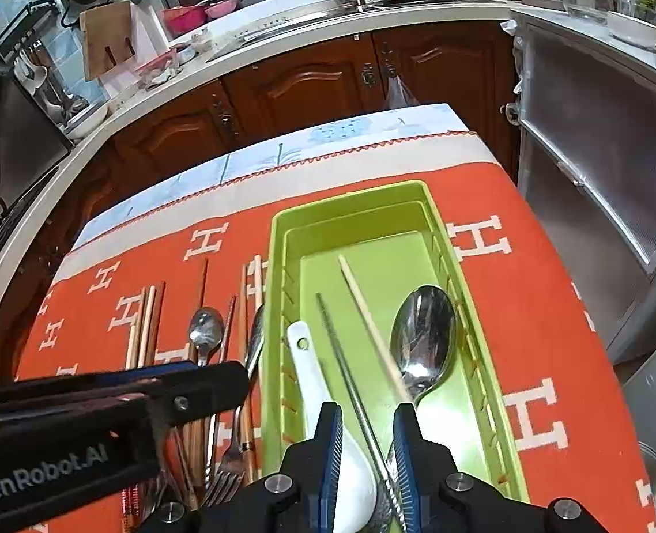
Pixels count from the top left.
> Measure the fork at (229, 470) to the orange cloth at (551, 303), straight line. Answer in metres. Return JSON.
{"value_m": 0.247}
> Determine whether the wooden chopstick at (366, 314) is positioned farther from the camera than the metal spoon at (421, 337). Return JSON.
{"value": true}
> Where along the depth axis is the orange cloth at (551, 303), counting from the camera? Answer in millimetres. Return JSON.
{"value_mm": 210}
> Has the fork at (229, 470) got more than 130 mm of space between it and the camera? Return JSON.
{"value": true}
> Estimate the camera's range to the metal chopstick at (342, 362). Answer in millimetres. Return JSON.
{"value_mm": 225}
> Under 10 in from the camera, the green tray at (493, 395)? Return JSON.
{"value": true}
